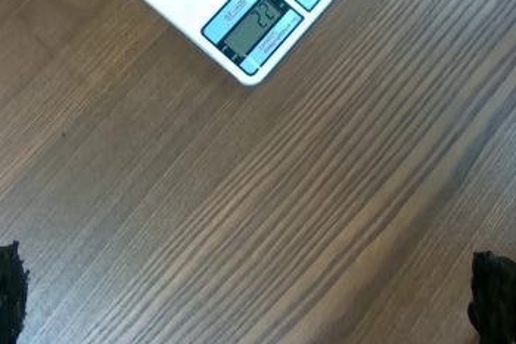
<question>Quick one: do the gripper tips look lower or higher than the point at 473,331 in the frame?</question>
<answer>higher</answer>
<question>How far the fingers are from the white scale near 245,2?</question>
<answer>approximately 31.1 cm</answer>
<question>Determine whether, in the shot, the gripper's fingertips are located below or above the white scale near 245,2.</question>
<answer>below</answer>
